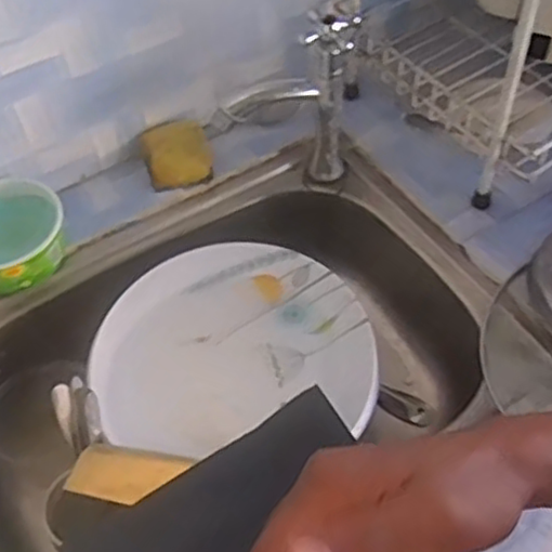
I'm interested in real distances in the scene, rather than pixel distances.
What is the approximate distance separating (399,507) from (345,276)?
0.53 meters

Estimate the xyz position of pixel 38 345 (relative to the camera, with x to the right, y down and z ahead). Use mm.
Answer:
(-232, 69, 723)

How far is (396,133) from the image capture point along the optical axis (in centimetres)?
81.9

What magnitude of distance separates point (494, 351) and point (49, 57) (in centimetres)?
47.9

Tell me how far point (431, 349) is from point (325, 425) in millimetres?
262

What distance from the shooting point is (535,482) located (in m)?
0.32

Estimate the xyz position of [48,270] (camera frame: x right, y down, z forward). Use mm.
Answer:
(-220, -5, 714)

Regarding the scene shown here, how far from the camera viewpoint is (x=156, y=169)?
78.3 cm

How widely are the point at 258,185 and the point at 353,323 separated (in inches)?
8.10

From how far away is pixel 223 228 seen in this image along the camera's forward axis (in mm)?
786

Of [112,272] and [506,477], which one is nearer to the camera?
[506,477]

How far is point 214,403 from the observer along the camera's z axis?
2.082 feet

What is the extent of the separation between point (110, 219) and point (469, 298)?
14.31 inches

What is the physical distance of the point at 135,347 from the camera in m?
0.66

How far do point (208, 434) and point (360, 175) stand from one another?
333 millimetres

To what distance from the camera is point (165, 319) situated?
683mm

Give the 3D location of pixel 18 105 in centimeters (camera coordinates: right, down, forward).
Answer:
(-24.0, -15.9, 69.3)

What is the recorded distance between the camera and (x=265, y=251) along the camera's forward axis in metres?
0.72

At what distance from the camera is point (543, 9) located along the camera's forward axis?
75.9 cm
